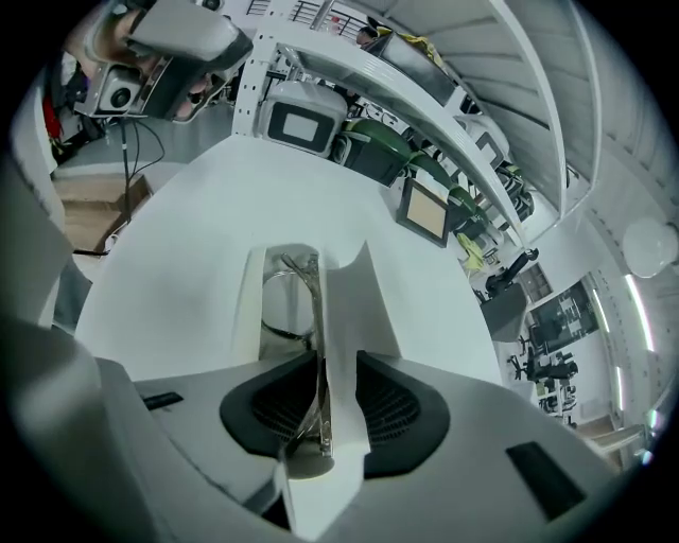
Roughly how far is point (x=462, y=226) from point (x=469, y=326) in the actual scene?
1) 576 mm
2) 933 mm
2
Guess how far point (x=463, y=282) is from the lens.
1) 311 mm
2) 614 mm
1
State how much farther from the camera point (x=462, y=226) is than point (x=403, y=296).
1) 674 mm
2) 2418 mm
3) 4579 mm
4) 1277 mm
1
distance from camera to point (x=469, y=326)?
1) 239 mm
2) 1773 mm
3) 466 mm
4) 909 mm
1
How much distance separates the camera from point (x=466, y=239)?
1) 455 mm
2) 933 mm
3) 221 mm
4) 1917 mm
2
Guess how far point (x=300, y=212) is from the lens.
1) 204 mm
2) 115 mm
1
